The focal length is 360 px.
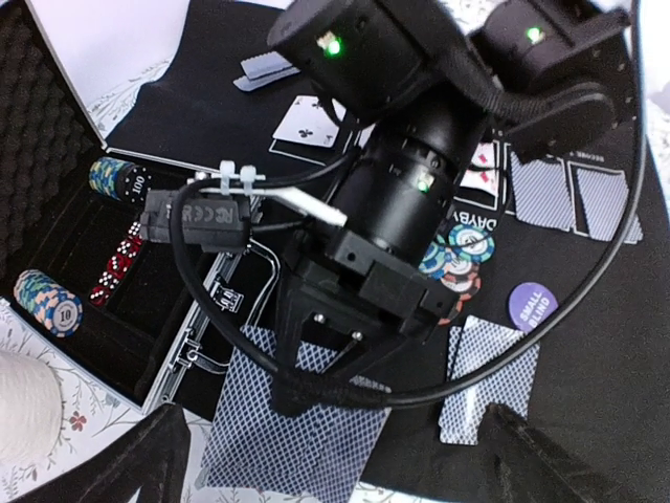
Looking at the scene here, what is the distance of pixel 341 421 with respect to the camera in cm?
18.7

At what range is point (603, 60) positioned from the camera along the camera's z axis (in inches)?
4.14

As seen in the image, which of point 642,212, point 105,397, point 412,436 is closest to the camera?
point 412,436

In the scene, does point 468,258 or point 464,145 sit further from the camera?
point 468,258

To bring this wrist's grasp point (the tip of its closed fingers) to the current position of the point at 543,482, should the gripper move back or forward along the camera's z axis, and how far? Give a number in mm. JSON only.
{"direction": "back", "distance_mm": 37}

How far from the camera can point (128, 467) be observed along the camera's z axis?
6.0cm

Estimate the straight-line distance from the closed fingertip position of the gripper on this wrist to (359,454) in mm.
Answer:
114

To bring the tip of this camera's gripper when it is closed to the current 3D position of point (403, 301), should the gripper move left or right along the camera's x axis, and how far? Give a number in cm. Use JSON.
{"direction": "right", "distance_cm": 2.9}

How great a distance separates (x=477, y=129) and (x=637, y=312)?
23.0 centimetres

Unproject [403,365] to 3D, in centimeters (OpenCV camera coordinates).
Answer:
(5.0, 8.3, 23.8)

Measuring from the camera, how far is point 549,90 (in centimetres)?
12.4

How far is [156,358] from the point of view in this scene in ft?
0.698

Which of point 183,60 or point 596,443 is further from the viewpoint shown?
point 183,60

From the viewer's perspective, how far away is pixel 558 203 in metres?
0.295

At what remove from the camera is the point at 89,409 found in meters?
0.227

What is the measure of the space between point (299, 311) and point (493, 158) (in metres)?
0.267

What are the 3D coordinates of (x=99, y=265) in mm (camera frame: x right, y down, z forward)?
(-218, 17, 286)

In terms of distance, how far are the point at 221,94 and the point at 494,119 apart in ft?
1.206

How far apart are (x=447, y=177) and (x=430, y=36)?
0.232 ft

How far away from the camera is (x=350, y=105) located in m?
0.151

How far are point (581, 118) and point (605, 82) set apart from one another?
0.076 feet

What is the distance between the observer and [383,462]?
0.205 metres

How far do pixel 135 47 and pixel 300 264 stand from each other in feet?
1.684

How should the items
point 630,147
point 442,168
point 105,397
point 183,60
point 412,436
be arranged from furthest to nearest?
point 183,60 → point 630,147 → point 105,397 → point 412,436 → point 442,168

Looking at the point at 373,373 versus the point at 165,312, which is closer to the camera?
the point at 373,373

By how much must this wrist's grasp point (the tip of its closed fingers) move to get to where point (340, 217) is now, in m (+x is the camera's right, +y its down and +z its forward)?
(0.003, -0.065, 0.067)

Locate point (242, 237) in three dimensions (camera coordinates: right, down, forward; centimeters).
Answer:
(-4.0, -0.4, 15.7)
